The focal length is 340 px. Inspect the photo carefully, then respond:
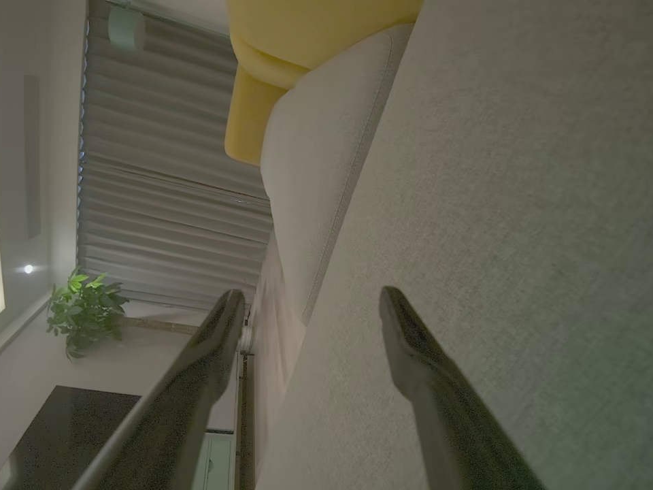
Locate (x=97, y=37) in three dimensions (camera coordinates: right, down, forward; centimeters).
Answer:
(-203.1, -185.1, 294.0)

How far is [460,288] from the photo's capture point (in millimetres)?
176

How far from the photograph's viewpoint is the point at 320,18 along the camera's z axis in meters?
0.709

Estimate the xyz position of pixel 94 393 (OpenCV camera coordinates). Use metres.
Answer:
(-1.878, 1.192, 2.492)

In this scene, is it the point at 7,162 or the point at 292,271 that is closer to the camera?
the point at 292,271

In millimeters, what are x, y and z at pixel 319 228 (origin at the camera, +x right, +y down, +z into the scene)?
(-13, -29, 605)

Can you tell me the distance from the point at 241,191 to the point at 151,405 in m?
3.746

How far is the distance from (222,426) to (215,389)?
2670mm

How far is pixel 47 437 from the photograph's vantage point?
6.754 ft

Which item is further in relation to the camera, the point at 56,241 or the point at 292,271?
the point at 56,241

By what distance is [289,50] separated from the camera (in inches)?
45.52

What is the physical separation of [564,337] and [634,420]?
32 mm

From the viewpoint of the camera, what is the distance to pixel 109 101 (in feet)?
10.232

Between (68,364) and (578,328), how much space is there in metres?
3.705

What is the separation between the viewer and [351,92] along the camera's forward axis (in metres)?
0.569

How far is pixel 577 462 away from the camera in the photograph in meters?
0.109

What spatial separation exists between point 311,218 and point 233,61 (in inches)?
125.23

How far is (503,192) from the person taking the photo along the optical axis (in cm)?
16.7

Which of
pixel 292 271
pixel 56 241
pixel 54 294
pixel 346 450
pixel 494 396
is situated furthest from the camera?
pixel 56 241

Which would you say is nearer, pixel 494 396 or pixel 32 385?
pixel 494 396

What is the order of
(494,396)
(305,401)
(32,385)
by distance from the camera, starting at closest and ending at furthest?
1. (494,396)
2. (305,401)
3. (32,385)

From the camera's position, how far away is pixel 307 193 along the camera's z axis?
0.684m

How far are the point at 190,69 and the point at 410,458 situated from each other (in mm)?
3703
